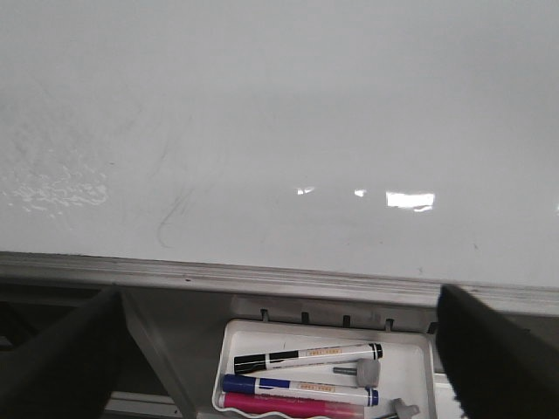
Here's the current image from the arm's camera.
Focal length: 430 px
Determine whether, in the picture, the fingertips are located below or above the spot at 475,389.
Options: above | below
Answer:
above
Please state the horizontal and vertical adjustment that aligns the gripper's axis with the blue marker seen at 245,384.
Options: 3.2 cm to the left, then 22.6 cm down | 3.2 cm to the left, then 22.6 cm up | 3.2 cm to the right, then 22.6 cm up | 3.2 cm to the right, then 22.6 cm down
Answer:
3.2 cm to the left, then 22.6 cm down
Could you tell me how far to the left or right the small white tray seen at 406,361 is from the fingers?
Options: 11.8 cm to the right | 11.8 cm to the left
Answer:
11.8 cm to the right
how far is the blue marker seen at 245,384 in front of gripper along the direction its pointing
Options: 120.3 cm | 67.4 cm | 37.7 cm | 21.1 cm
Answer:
21.1 cm
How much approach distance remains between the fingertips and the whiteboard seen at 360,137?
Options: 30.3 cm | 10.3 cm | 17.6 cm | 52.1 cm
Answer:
17.6 cm
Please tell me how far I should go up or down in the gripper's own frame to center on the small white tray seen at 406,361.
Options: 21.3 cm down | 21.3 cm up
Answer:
21.3 cm down
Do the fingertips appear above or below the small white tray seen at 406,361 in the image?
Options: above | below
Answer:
above
